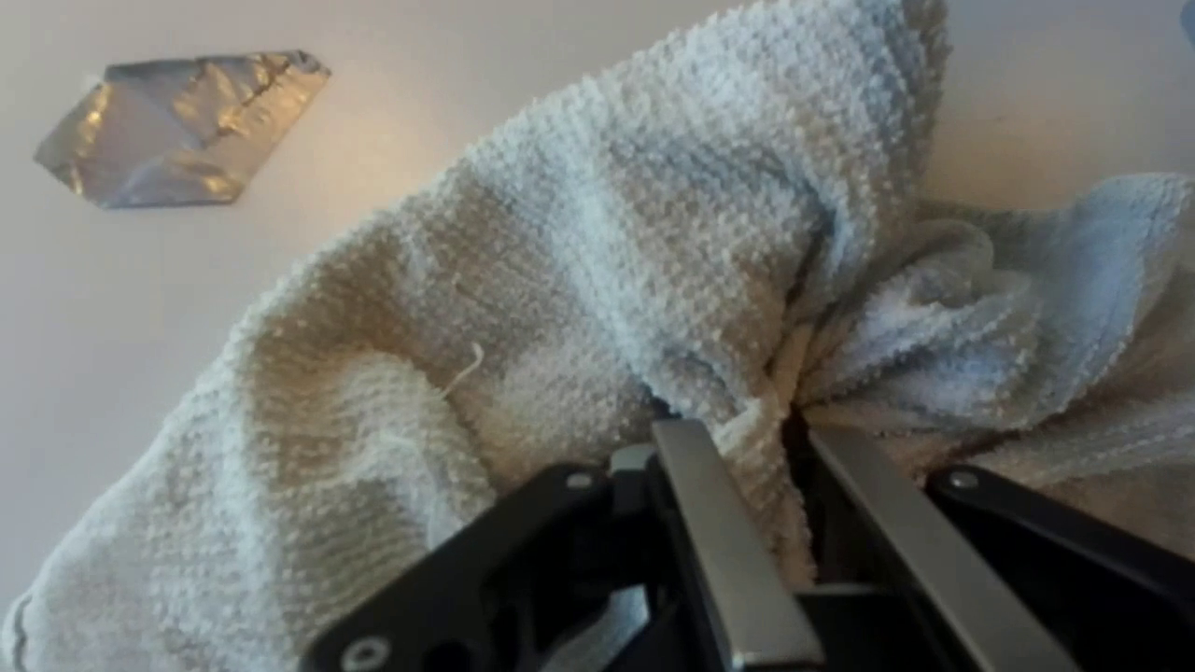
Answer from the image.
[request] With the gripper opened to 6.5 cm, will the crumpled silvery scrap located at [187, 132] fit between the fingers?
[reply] yes
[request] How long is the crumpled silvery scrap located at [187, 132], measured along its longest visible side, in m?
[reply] I'd put the crumpled silvery scrap located at [187, 132] at 0.064 m.
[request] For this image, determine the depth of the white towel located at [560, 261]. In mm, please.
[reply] About 141 mm.
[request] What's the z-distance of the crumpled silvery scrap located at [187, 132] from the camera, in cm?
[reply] About 17.6 cm from the camera.
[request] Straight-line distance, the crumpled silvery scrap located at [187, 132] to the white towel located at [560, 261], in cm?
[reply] It's about 11.0 cm.
